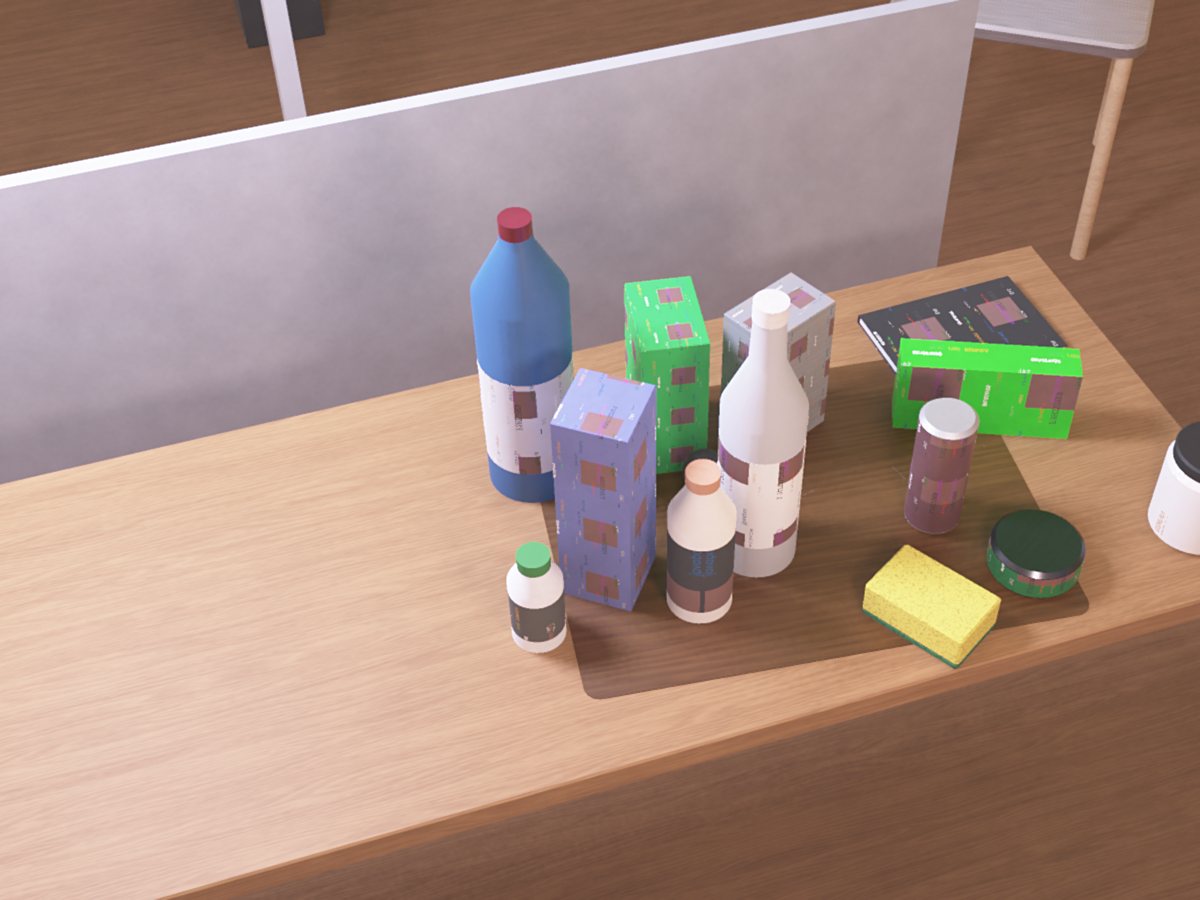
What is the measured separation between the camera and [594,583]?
144.5 centimetres

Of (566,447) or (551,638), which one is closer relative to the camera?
(566,447)

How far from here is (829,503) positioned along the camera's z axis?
1543mm

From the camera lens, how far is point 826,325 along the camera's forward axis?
1.520 m

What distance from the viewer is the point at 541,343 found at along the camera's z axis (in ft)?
4.628

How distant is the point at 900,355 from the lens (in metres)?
1.573

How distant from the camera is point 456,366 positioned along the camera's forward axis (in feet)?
6.406

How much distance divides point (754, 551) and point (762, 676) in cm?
11.8

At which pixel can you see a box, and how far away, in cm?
[670, 363], 147.2 cm

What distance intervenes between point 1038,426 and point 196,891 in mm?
900

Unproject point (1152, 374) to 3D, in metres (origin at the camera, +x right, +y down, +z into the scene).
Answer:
(0.965, -0.132, 2.794)

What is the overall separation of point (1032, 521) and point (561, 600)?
0.444 m

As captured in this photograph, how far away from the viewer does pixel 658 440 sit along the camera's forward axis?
5.058ft

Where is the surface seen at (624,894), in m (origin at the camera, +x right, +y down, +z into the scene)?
(0.032, 0.588, 2.118)

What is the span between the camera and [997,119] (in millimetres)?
3348

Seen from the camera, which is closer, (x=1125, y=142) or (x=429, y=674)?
(x=429, y=674)

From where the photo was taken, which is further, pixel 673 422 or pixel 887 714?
pixel 887 714

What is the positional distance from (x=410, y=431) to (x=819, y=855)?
91.2 cm
